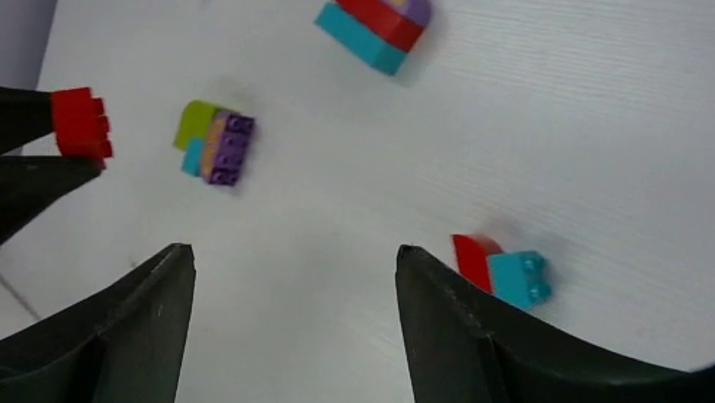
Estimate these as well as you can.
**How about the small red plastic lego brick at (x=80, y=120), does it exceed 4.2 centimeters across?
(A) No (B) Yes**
(A) No

